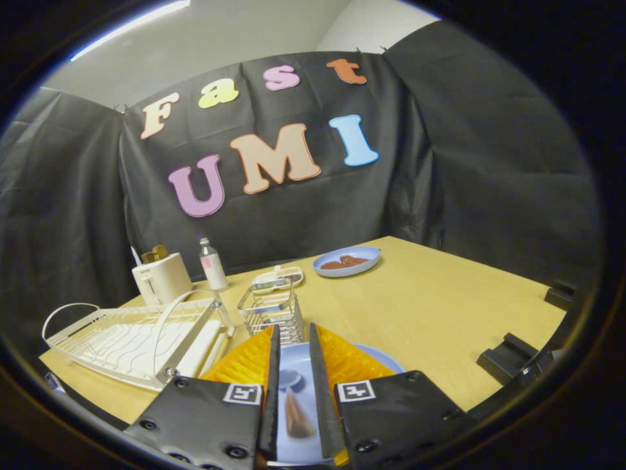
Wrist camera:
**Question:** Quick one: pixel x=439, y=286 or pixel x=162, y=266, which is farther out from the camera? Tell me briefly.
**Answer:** Pixel x=162, y=266, I'd say.

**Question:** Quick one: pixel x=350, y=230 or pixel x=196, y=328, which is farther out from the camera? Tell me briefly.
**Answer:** Pixel x=350, y=230, I'd say.

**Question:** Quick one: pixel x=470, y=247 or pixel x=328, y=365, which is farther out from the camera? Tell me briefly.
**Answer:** Pixel x=470, y=247, I'd say.

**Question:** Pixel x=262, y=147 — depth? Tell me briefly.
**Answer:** 902mm or so.

